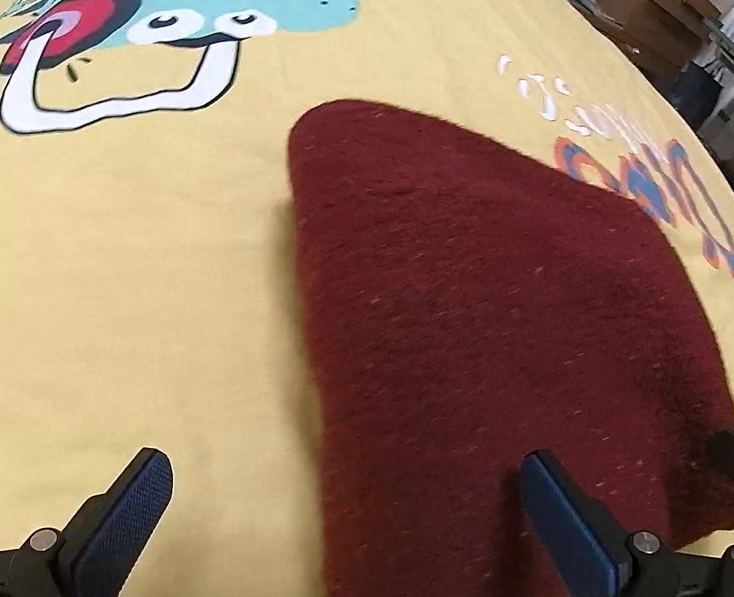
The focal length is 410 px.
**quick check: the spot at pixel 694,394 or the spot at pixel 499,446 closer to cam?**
the spot at pixel 499,446

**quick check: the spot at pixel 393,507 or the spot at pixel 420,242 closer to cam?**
the spot at pixel 393,507

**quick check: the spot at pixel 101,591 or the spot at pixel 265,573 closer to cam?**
the spot at pixel 101,591

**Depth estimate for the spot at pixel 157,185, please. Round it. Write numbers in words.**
nine inches

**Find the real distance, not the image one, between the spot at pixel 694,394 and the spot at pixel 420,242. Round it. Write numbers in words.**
six inches

